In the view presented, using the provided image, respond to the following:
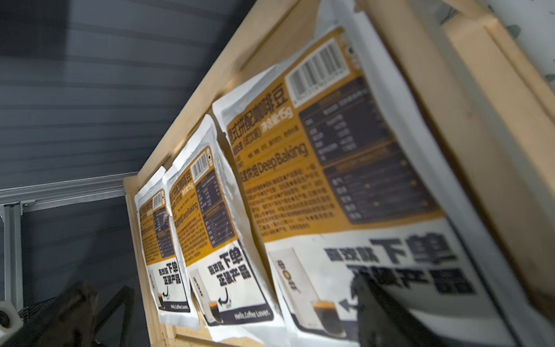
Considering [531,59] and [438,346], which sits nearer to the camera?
[438,346]

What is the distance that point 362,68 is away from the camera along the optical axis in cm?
9.5

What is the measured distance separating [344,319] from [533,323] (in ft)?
0.178

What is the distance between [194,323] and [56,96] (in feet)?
1.384

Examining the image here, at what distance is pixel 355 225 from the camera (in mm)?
106

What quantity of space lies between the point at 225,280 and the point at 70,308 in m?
0.098

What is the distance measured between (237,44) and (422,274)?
124mm

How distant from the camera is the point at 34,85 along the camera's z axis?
35.4 cm

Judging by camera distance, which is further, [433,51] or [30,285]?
[30,285]

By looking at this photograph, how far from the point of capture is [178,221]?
0.204 m

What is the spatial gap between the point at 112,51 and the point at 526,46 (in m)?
0.470

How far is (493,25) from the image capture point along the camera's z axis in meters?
0.240

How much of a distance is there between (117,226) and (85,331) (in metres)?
0.717

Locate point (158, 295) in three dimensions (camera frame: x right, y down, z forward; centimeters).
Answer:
(-11.3, 10.5, 25.3)

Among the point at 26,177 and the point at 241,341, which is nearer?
the point at 241,341

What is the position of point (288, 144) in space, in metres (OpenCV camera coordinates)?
(0.004, -0.012, 0.121)

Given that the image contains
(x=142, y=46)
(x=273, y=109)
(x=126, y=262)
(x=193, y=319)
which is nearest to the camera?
(x=273, y=109)

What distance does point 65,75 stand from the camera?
0.367 metres

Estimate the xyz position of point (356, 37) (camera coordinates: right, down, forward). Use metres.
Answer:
(0.026, -0.043, 0.095)

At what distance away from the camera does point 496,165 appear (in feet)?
0.263

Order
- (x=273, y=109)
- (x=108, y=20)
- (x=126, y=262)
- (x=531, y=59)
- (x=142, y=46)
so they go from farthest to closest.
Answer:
(x=126, y=262), (x=142, y=46), (x=108, y=20), (x=531, y=59), (x=273, y=109)

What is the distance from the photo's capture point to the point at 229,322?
172 millimetres

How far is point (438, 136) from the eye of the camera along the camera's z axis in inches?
3.50
